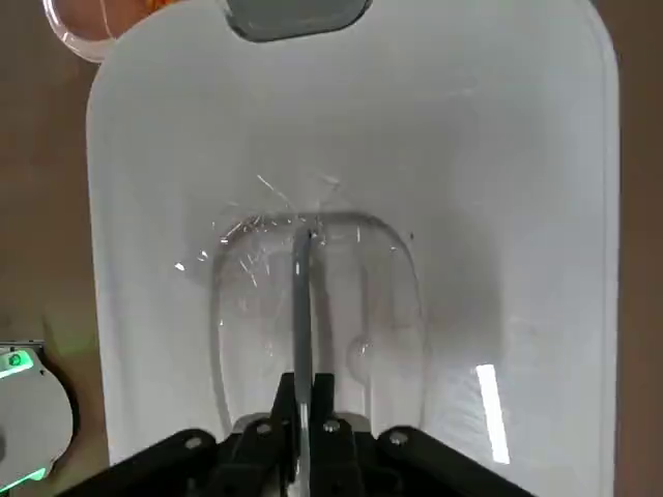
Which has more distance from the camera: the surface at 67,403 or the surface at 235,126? The surface at 67,403
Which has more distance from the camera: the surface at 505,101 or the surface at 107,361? The surface at 107,361
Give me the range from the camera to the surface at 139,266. About 18.0 cm
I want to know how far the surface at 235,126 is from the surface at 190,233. About 5.1 cm
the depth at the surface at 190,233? About 17.9 cm
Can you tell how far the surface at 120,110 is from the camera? About 17.2 cm
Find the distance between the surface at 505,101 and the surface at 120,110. About 15.9 cm
